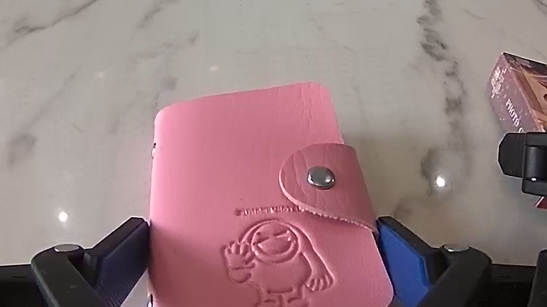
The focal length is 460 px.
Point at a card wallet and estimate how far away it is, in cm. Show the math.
Pixel: (261, 217)
Edges: (151, 229), (369, 196)
Span in the image = sqrt((369 - 151)^2 + (229 - 196)^2) = 220 px
Physical span ≈ 6.8 cm
Depth = focal length * physical span / span in the image = 460 * 6.8 / 220 = 14.2 cm
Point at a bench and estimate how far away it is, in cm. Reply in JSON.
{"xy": [199, 2], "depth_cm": 28.4}
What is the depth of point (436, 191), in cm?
18.3
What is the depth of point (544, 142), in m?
0.142
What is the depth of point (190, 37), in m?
0.254
